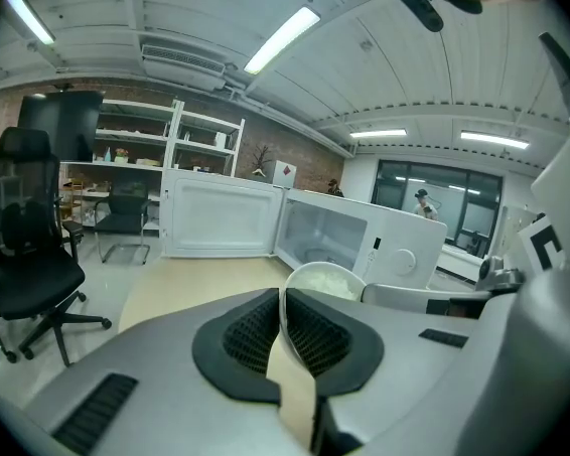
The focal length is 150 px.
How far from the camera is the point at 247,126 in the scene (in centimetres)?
266.3

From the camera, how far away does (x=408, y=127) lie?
2304mm

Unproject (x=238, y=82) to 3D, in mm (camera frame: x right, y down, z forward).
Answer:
(-807, -2524, 1893)

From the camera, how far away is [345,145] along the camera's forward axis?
4.301 meters

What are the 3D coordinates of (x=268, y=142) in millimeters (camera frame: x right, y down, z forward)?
(-365, -1900, 3054)

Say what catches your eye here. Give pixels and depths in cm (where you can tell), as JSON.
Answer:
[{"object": "white microwave", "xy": [383, 242], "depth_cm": 23.4}, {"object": "bowl", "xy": [326, 280]}]

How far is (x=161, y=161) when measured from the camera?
193.9 centimetres

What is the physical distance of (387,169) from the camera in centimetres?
393.6

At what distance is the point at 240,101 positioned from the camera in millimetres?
2190

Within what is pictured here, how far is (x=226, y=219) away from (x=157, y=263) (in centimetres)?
23.4

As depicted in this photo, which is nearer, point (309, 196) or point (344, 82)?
point (309, 196)

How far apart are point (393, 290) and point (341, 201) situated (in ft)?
0.835

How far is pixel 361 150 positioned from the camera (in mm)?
4206

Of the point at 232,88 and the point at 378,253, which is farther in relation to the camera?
the point at 232,88

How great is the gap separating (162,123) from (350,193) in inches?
204.26

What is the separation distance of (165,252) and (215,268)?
152 mm

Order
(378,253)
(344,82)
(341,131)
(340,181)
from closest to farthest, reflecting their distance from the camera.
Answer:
(378,253) → (344,82) → (341,131) → (340,181)

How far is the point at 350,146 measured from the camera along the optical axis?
424.8 centimetres
